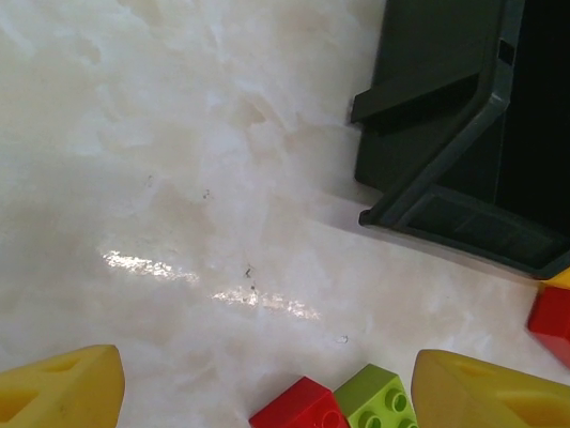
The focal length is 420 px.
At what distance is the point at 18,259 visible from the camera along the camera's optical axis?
13.5 centimetres

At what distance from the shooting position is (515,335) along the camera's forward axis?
0.844ft

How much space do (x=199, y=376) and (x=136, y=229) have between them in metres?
0.062

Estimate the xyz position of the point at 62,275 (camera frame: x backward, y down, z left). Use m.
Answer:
(-0.141, 0.021, 0.077)

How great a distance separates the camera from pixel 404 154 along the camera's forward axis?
0.169 meters

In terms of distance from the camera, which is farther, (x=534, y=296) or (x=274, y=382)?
(x=534, y=296)

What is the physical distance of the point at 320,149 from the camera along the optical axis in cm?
19.6

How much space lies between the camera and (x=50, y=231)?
14.0cm

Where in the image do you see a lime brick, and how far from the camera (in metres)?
(384, 421), 0.181 metres

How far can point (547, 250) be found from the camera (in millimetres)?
202

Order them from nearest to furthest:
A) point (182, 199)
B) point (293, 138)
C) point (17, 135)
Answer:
point (17, 135) < point (182, 199) < point (293, 138)

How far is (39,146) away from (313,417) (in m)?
0.143

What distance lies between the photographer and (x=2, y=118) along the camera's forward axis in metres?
0.135

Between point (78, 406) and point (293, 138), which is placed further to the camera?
point (293, 138)

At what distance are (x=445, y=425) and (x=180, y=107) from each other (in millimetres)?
138

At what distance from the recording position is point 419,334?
0.720 ft

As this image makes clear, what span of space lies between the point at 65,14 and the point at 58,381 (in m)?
0.131

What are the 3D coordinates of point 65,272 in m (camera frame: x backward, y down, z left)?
(-0.141, 0.020, 0.076)
